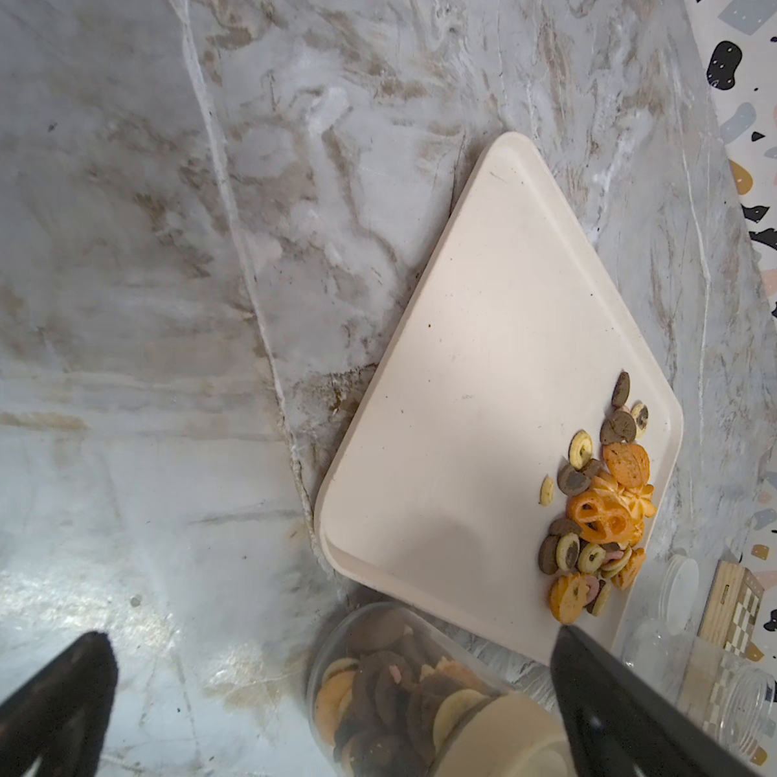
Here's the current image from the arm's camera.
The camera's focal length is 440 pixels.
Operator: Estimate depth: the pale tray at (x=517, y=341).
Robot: around 30.0 cm
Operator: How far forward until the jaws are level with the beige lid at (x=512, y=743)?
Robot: around 3.0 cm
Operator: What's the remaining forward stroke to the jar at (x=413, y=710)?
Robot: around 5.1 cm
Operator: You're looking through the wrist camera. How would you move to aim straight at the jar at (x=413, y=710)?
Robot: 3.5 cm to the right, then 10.9 cm down
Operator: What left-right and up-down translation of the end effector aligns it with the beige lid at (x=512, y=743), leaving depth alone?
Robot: 6.7 cm to the right, then 9.2 cm down
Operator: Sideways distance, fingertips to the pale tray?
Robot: 12.6 cm to the right
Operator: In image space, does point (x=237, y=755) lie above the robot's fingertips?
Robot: no
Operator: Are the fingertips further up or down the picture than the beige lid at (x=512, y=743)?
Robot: up
